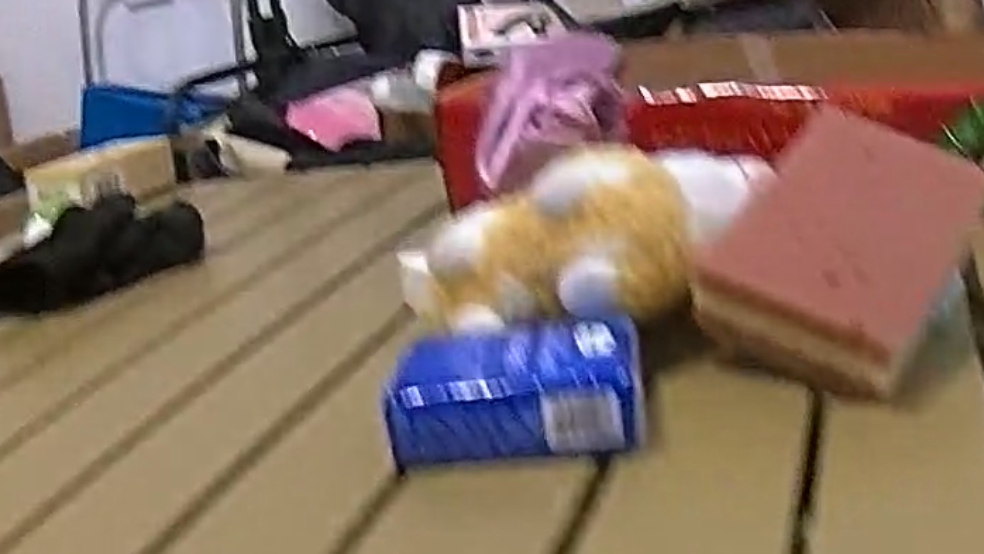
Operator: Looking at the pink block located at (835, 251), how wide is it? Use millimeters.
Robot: 76 mm
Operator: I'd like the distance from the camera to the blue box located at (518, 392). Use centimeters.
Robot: 30.3 cm
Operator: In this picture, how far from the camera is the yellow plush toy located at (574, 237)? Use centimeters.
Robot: 34.2 cm
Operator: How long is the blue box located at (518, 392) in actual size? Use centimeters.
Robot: 7.8 cm
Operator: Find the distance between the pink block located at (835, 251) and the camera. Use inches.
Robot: 13.4 in
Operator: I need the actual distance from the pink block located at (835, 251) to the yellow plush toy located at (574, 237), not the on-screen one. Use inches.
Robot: 3.4 in
